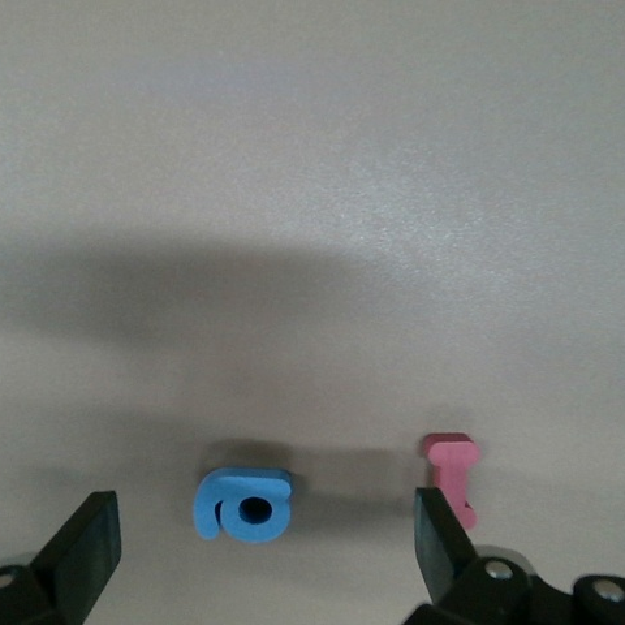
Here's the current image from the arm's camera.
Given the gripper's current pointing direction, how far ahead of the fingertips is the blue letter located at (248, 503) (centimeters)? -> That'd be 0.8 centimeters.
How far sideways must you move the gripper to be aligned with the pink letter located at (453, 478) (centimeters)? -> I'd say 6.1 centimeters right.
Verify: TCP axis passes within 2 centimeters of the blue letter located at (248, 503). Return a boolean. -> true
